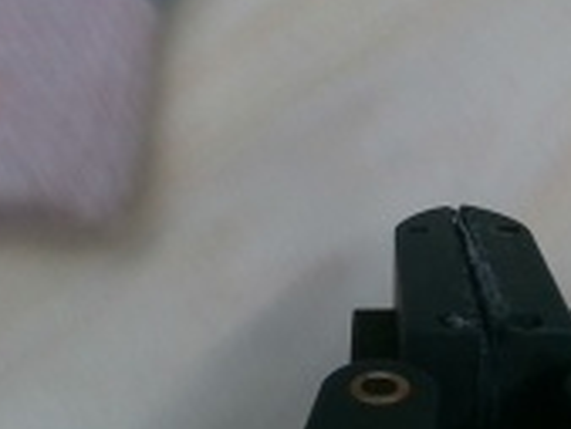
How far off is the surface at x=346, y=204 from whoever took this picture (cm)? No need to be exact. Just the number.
14
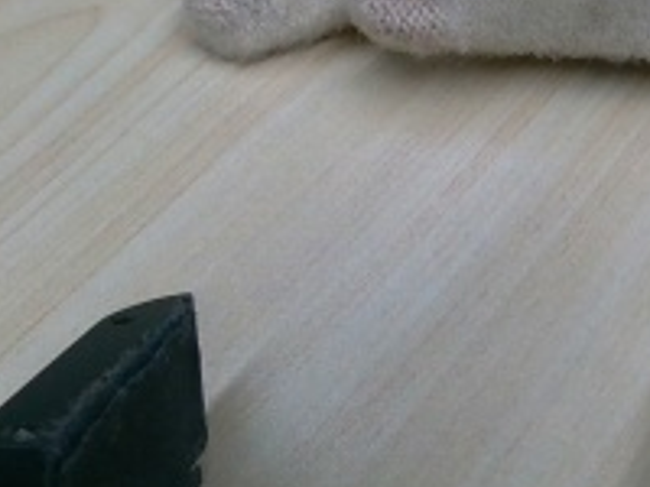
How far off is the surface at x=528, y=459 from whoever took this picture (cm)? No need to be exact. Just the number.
10
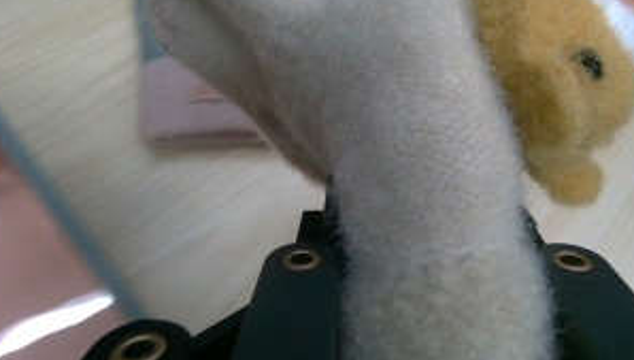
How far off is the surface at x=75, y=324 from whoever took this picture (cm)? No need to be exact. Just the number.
21
